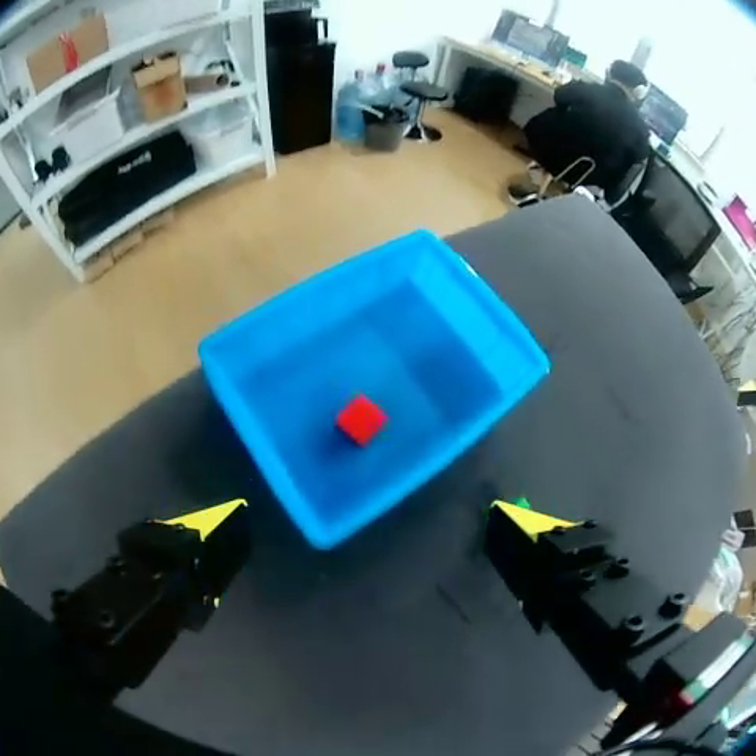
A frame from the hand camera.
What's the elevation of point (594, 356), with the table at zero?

Its height is 0.000 meters.

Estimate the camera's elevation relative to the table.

It's 0.279 meters up.

